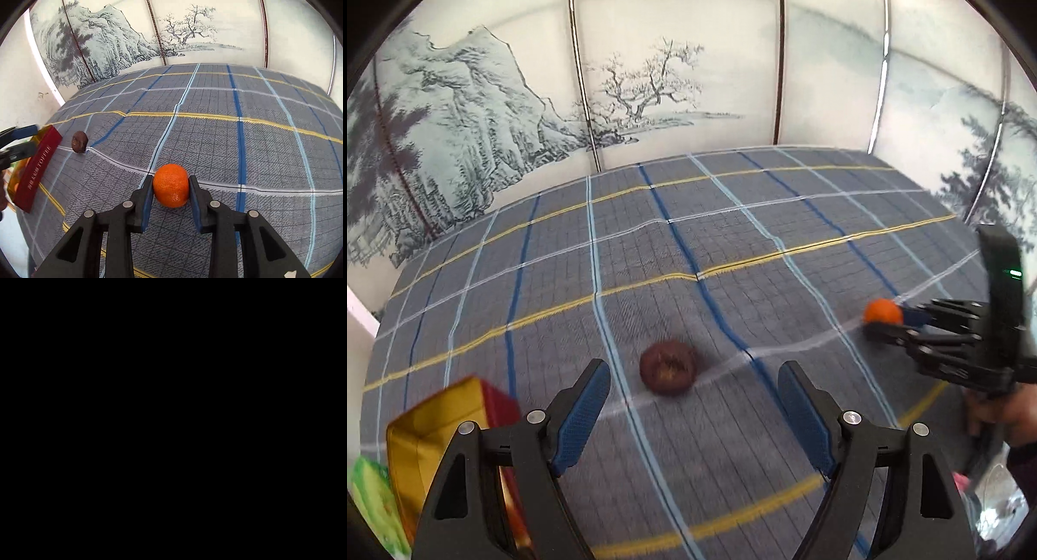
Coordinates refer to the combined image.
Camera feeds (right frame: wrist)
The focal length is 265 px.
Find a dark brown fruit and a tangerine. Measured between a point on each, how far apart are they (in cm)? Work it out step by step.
Dark brown fruit: pixel (668, 366), depth ≈ 17.7 cm
Tangerine: pixel (883, 311), depth ≈ 19.0 cm
Gap across the image ≈ 18.8 cm
Depth gap = 19.0 - 17.7 = 1.3 cm
Straight-line distance = sqrt(gap across the image^2 + depth gap^2) = sqrt(18.8^2 + 1.3^2) = 18.8 cm
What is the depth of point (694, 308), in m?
0.24
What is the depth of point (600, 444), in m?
0.16
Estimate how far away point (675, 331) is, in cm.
22.1
